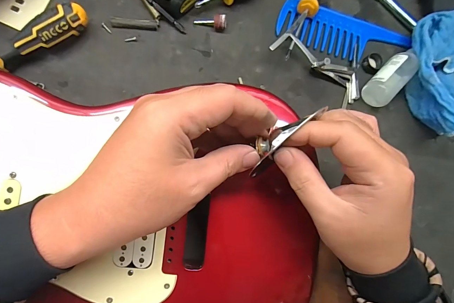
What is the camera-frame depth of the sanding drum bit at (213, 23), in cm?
31.9
